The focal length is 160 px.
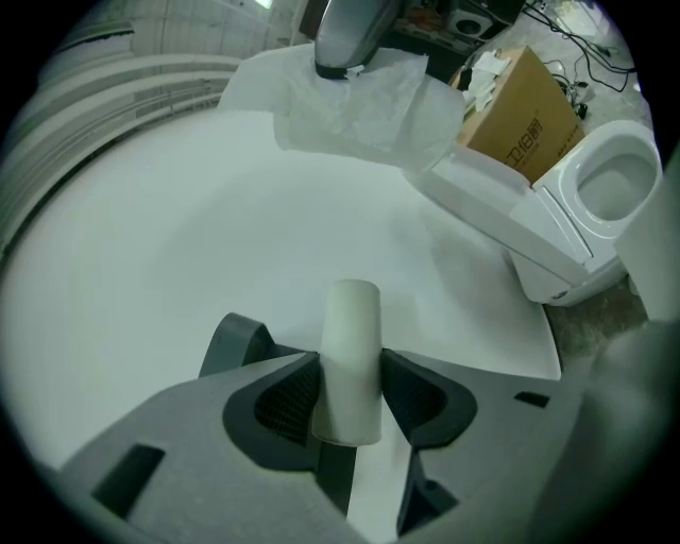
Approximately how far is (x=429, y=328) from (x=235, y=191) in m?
0.444

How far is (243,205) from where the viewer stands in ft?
0.852

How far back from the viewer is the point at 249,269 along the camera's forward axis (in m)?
0.200

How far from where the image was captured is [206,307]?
0.157 meters

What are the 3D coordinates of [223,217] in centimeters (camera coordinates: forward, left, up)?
(23.2, 20.8, 9.4)

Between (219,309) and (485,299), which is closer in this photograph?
(219,309)

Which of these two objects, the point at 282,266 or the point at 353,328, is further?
the point at 282,266

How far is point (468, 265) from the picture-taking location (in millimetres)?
319

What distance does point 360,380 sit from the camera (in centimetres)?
8.9

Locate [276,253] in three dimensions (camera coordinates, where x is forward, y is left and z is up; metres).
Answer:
(0.226, 0.099, 0.027)

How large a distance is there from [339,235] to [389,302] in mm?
141

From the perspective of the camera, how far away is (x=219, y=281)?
0.178m

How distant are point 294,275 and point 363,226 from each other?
165 millimetres

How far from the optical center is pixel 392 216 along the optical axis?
0.337 metres

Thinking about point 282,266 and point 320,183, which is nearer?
point 282,266

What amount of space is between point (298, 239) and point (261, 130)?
65.7 cm

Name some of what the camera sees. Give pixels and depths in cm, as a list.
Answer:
- tube (351,352): 9.5 cm

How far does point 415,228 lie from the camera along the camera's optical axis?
1.096 ft
